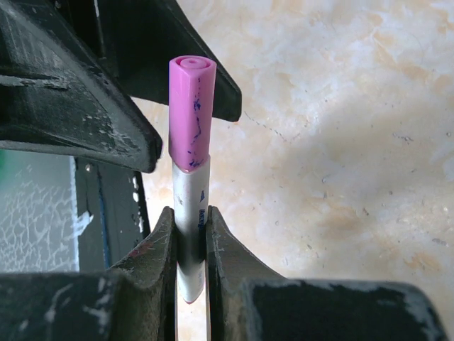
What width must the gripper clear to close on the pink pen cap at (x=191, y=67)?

1.1 centimeters

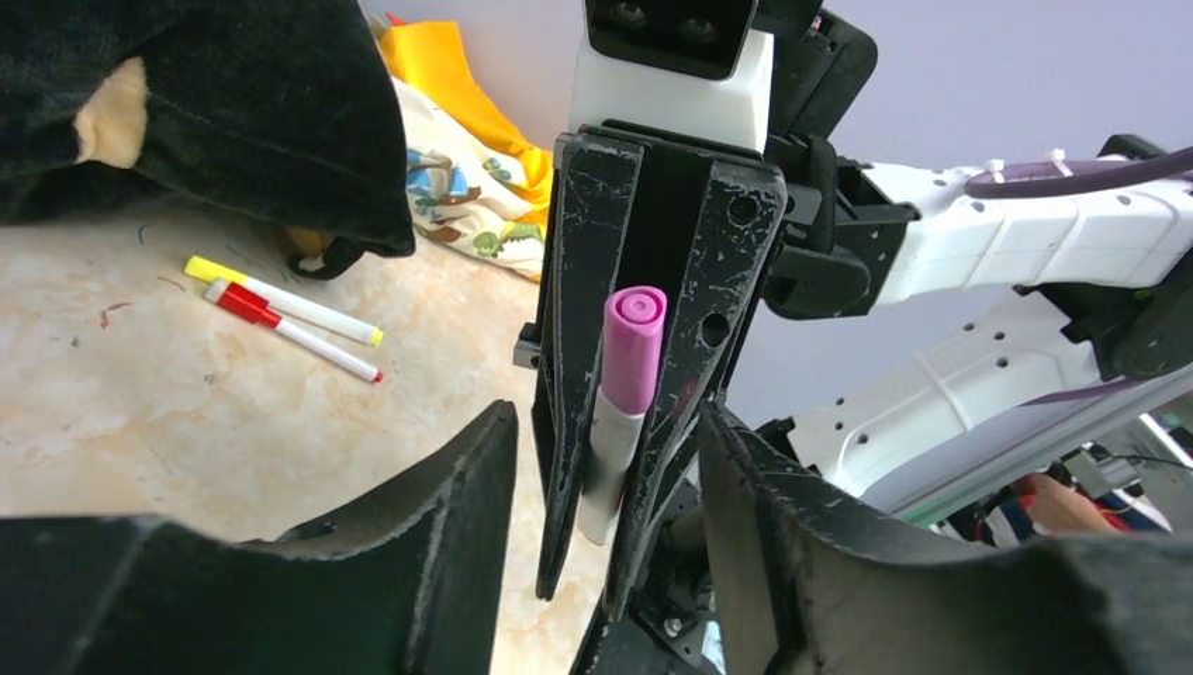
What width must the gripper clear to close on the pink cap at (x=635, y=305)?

1.1 centimeters

